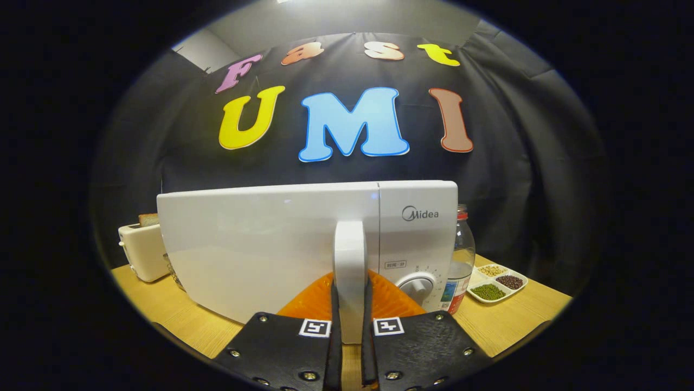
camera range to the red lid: 0.181m
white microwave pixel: (260, 244)
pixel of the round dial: (416, 284)
